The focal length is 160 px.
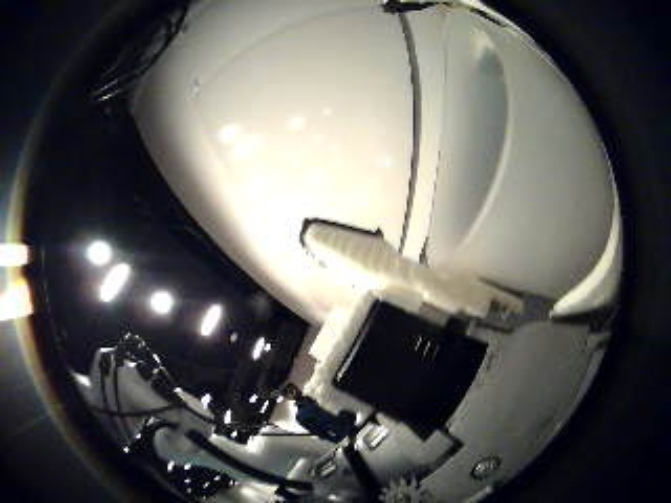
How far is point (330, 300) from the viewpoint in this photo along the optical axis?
2511 millimetres

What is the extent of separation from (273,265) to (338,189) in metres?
1.677

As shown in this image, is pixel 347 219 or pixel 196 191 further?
pixel 196 191

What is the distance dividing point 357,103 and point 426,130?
0.290 metres

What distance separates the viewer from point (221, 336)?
9.798 feet

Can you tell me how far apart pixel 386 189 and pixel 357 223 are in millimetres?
328

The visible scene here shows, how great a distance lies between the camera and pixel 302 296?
291.8 centimetres

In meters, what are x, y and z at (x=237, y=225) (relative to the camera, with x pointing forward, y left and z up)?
(1.682, 1.082, 0.269)

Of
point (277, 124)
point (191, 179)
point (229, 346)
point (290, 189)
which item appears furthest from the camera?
point (229, 346)

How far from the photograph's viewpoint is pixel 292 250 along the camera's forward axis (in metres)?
1.638

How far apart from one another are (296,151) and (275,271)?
1936mm

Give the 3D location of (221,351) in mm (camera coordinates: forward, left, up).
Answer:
(2931, 2664, -2476)

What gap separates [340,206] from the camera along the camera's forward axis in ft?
3.211

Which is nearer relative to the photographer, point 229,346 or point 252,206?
point 252,206

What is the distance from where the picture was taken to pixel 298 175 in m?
0.891

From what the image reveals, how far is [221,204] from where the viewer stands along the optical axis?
1.465 metres

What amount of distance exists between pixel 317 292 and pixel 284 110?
225.9cm

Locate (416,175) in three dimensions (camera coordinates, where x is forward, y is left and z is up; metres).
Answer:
(0.652, -0.394, 0.344)

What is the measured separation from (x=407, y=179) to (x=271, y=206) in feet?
3.291

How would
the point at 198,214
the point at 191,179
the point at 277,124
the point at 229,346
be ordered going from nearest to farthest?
the point at 277,124, the point at 191,179, the point at 198,214, the point at 229,346

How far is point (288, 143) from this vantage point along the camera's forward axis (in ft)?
2.414

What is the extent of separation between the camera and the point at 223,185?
1.211 m
